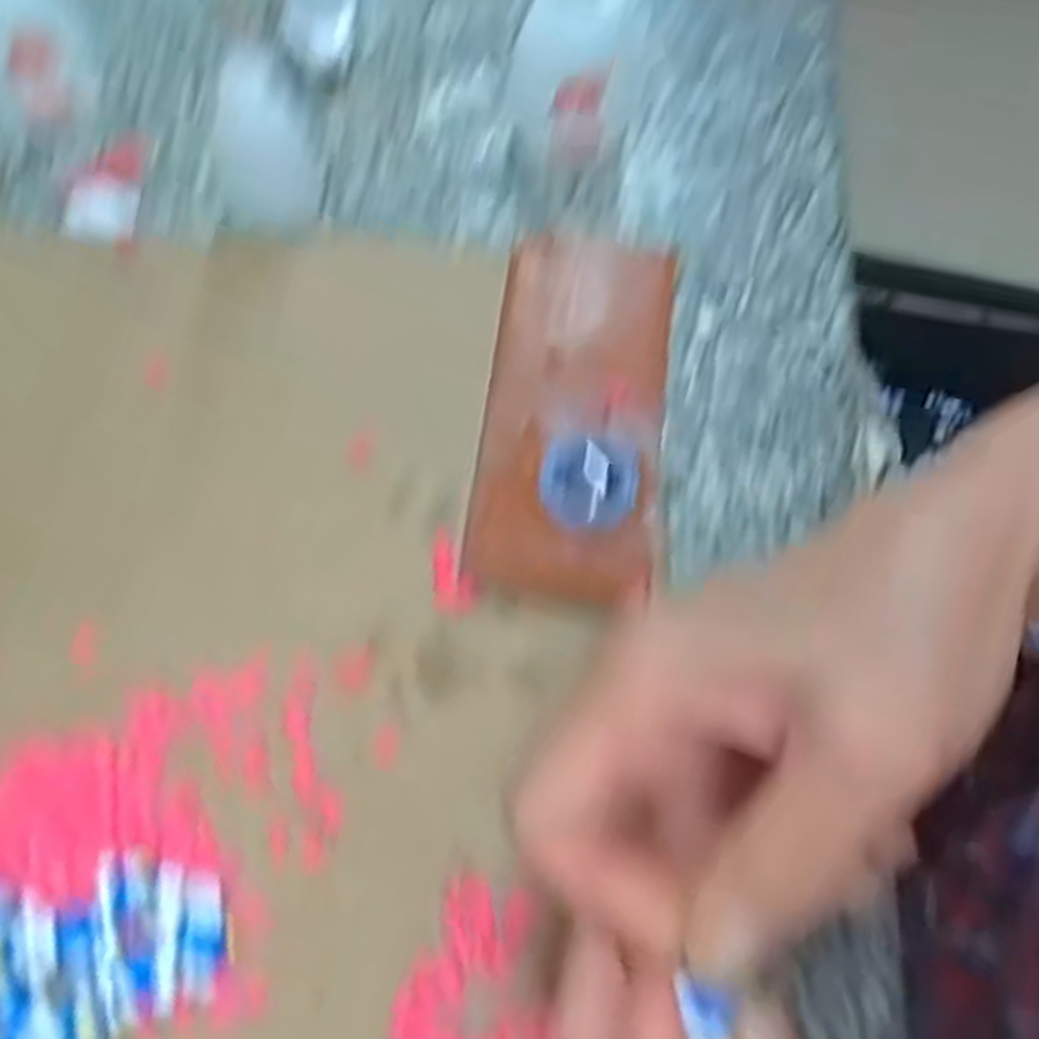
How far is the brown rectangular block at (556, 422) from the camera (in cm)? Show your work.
Edges: (608, 242), (551, 602)
Actual size ≈ 12.0 cm
Size in pixels = √((608 - 551)² + (602 - 242)²) = 364 px
Focal length ≈ 1070 px
Depth = focal length × actual size / size in pixels = 1070 × 12.0 / 364 = 35.3 cm
